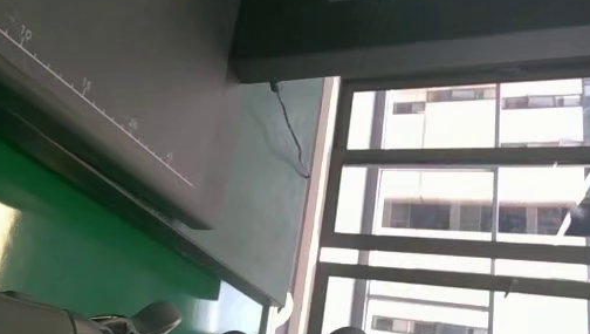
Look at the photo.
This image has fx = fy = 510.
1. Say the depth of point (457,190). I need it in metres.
2.871m
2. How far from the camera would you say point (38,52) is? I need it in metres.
0.251m
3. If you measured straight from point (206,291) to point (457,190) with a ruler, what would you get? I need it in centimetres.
252.5cm
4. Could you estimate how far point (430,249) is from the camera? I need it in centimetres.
274.6cm
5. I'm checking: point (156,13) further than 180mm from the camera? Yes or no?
yes
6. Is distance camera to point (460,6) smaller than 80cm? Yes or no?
yes
